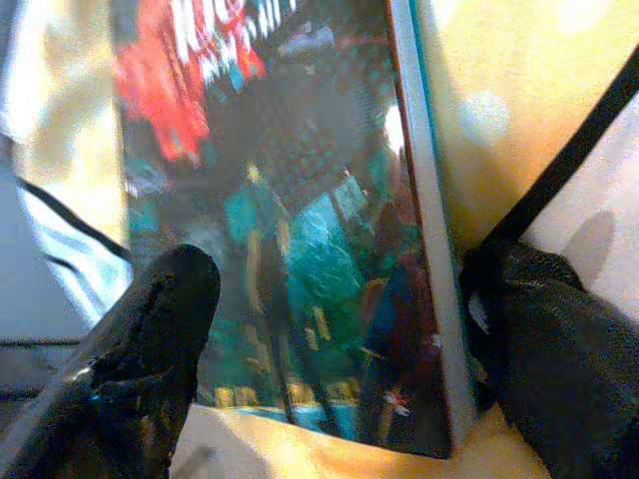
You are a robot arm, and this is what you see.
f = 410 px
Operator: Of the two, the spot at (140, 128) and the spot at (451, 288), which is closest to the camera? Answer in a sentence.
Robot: The spot at (451, 288) is closest.
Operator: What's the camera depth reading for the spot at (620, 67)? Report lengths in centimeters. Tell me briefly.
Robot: About 7.7 centimetres.
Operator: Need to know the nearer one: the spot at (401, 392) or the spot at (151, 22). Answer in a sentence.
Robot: The spot at (401, 392) sits closer.
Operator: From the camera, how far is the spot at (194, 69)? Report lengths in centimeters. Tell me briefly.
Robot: 14.3 centimetres, roughly.
